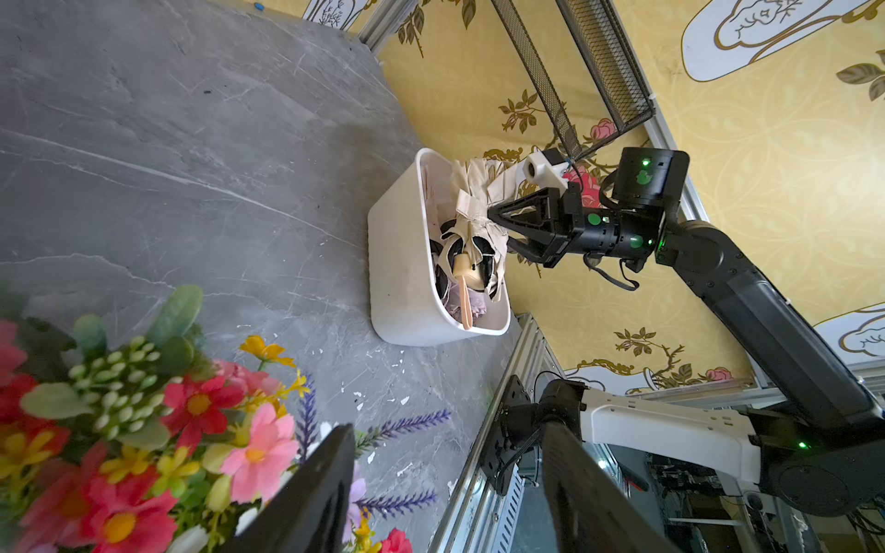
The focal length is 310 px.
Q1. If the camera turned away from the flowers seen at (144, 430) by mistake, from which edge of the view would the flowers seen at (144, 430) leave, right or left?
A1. left

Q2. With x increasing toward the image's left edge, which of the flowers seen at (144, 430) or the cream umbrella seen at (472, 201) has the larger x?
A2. the flowers

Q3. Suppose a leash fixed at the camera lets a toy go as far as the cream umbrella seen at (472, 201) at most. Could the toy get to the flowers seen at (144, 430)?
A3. yes

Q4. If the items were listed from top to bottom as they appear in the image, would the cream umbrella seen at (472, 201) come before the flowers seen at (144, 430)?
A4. yes

